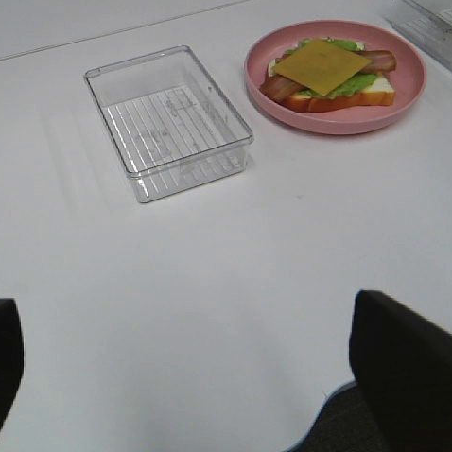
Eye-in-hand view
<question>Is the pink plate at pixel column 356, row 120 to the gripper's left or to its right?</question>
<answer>From what I can see, right.</answer>
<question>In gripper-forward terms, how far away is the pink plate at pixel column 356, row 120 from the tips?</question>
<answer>Approximately 39.7 cm.</answer>
